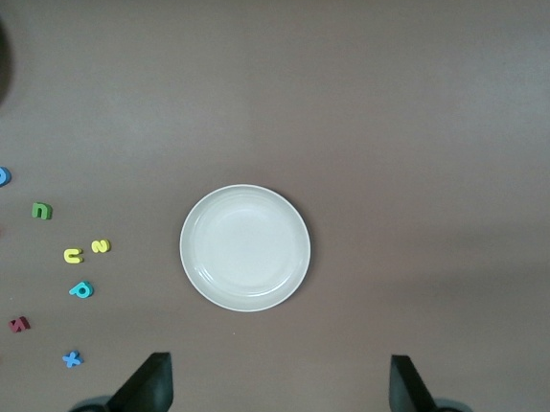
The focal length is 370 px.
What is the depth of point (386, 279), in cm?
59.5
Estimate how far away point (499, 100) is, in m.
0.54
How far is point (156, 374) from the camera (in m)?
0.13
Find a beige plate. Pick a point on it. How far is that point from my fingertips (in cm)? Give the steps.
Where the fingertips would meet: at (284, 363), depth ≈ 16.4 cm
Beige plate: at (246, 249), depth ≈ 58.2 cm
Ahead = object depth − fingertip depth = 58.2 − 16.4 = 41.8 cm
Right of the fingertips ≈ -8.7 cm
Down from the fingertips ≈ -2.7 cm
Straight-line distance = √(ahead² + right² + down²) = √(41.8² + (-8.7)² + (-2.7)²) = 42.8 cm
